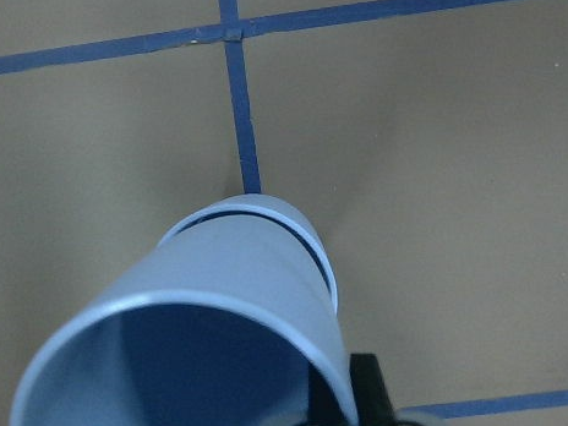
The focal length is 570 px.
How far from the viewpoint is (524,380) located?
0.339m

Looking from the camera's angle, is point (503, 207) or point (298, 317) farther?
point (503, 207)

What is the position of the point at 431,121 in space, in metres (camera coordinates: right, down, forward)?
(0.083, -0.051, 0.316)

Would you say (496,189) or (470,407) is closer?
(496,189)

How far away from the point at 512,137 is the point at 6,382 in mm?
336

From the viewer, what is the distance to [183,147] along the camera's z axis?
0.328 meters

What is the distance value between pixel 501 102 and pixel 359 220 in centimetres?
10.4

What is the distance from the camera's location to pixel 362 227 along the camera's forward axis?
0.329 metres

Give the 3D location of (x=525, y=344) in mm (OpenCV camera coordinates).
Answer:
(142, 77, 335)

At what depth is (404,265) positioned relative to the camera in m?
0.332

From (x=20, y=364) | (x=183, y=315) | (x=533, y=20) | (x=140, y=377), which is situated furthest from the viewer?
(x=20, y=364)

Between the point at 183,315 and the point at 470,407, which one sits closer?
the point at 183,315

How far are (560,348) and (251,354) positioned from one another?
206 millimetres

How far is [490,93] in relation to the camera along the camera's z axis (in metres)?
0.312

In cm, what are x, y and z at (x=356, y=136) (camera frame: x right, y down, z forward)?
(4.1, -4.3, 32.1)

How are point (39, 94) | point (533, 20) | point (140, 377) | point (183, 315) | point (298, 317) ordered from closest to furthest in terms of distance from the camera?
point (298, 317), point (140, 377), point (183, 315), point (533, 20), point (39, 94)

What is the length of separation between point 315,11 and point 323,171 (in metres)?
0.090

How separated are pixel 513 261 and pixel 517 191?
0.134ft

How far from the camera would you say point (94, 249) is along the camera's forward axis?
342 millimetres

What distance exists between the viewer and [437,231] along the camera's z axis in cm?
32.7

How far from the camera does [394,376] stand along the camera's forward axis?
13.54 inches

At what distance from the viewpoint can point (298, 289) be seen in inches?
6.50
